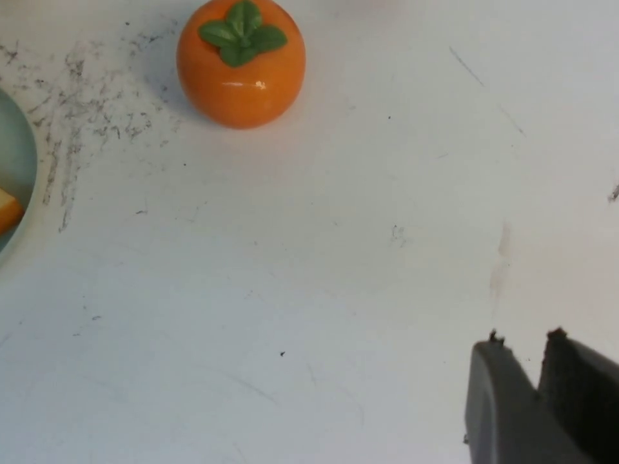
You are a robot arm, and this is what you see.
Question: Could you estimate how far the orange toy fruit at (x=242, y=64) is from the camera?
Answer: approximately 35.8 centimeters

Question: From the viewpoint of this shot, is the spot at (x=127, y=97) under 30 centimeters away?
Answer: no

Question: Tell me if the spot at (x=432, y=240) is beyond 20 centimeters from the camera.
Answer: yes

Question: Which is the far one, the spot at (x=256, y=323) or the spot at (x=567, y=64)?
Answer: the spot at (x=567, y=64)

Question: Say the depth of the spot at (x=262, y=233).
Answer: approximately 37.1 centimeters

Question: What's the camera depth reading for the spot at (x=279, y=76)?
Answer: approximately 36.5 centimeters

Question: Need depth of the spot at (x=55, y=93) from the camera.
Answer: approximately 41.1 centimeters

